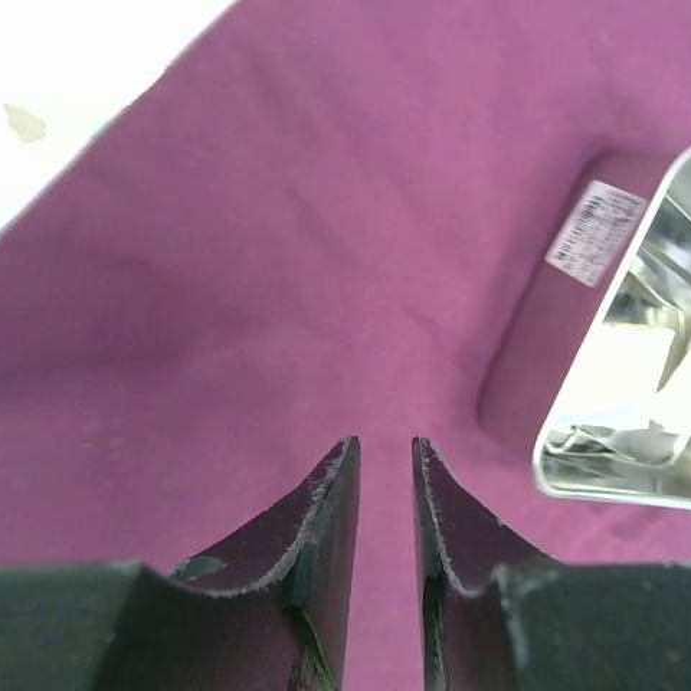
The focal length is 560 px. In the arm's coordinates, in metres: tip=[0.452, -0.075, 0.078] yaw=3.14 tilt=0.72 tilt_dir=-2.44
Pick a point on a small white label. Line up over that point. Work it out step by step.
Small white label: pixel (605, 215)
Going straight down, the gripper lands at: (296, 364)
Error right in the picture ≈ 0.124 m
Error up in the picture ≈ 0.043 m
Picture right, in the arm's axes = (cos(yaw), sin(yaw)) = (cos(3.14), sin(3.14)) = (-1.000, 0.002)
Picture up, in the arm's axes = (-sin(yaw), cos(yaw)) = (-0.002, -1.000)
Move = error right × picture right + error up × picture up = 0.124 × (-1.000, 0.002) + 0.043 × (-0.002, -1.000) = (-0.124, -0.043) m
New position = tip + move = (0.452, -0.075) + (-0.124, -0.043) = (0.328, -0.118) m
Length of the move = √((-0.124)² + (-0.043)²) = 0.131 m
Lined up before the move (within 0.02 m)? 0.131 ≥ 0.02, so no
